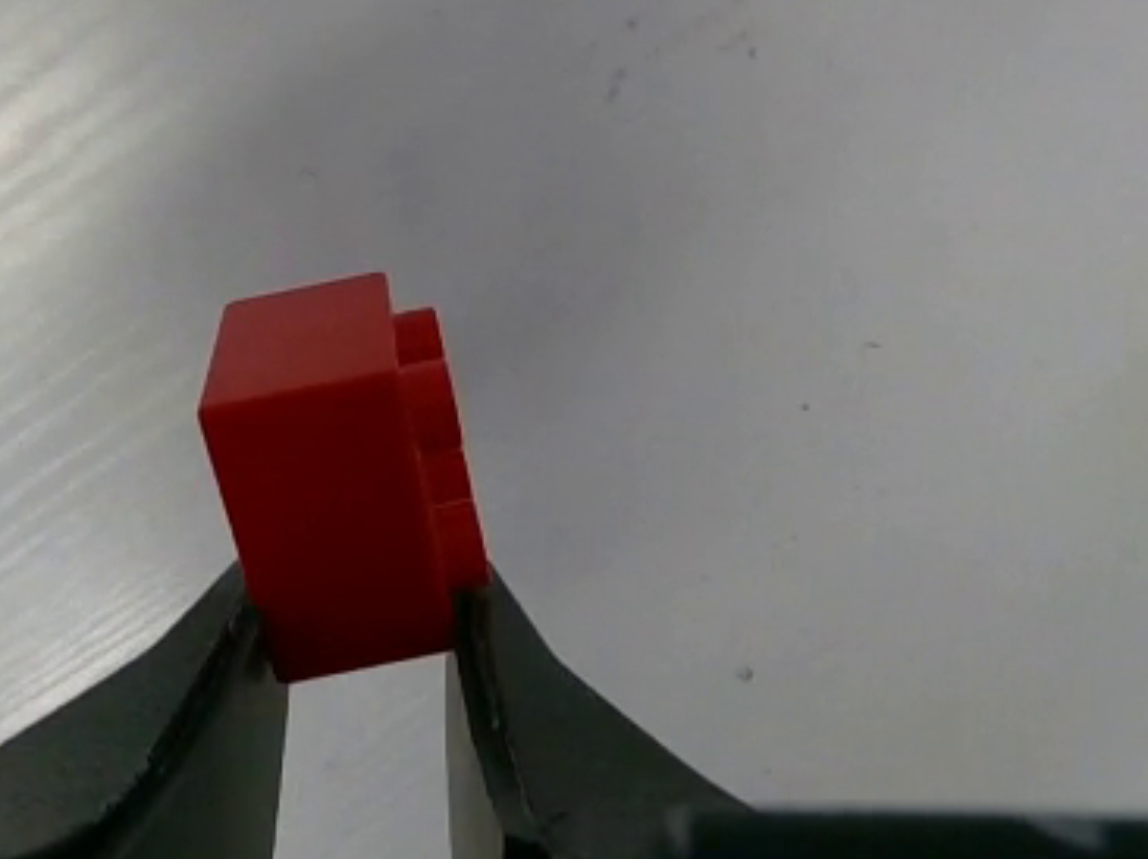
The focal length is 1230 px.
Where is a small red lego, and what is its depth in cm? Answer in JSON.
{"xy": [337, 478], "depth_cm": 12.1}
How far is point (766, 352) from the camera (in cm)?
21.4
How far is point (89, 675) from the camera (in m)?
0.209
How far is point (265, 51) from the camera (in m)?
0.186
